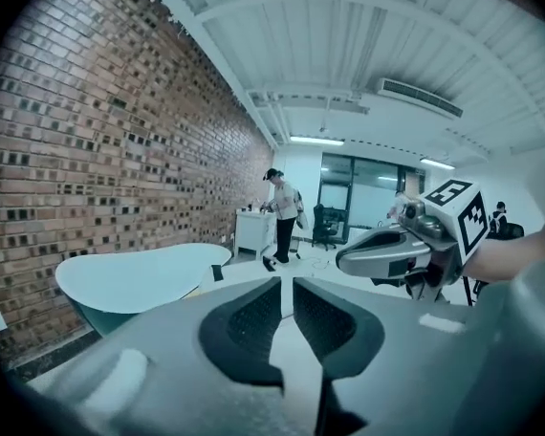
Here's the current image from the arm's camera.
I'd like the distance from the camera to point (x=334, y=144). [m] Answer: 3.50 m
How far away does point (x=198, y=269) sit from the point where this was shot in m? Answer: 1.18 m
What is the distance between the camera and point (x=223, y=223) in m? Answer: 2.04 m
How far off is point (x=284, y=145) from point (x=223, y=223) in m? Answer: 2.91 m
